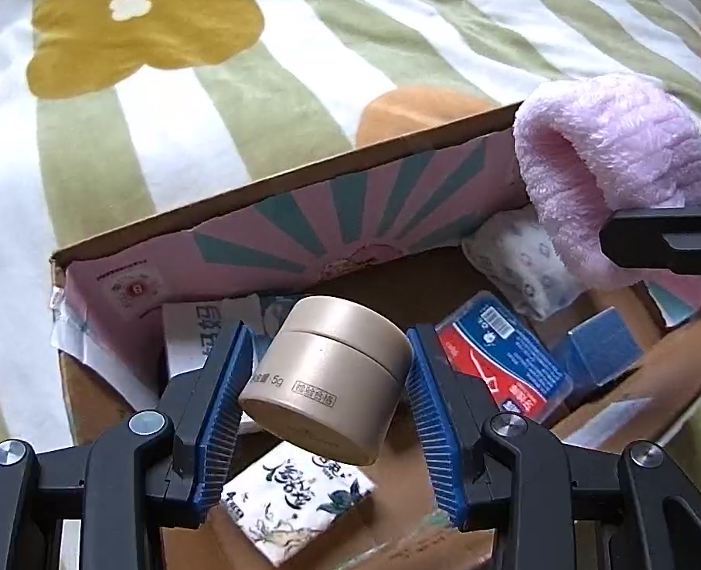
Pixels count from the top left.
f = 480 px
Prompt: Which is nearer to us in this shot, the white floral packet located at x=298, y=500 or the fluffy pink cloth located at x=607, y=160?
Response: fluffy pink cloth

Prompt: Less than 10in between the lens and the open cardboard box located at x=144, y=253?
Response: Yep

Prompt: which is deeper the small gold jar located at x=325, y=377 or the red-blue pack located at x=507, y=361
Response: red-blue pack

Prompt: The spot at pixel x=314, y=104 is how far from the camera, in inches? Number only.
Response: 13.0

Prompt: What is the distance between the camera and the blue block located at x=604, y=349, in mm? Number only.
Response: 226

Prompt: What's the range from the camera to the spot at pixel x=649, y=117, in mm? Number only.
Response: 123

